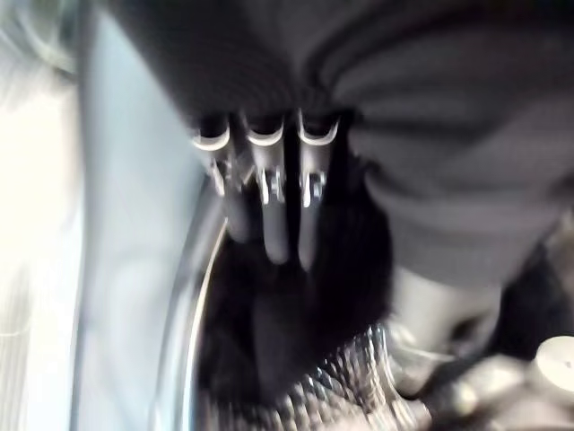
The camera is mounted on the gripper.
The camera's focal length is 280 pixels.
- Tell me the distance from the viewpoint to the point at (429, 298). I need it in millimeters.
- 85mm, roughly.
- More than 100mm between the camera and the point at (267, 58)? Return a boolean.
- False
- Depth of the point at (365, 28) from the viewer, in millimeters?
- Roughly 40mm.
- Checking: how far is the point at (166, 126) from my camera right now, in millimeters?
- 119mm or so.
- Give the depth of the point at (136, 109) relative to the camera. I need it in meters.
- Approximately 0.113m.
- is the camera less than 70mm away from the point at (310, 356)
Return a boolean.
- False
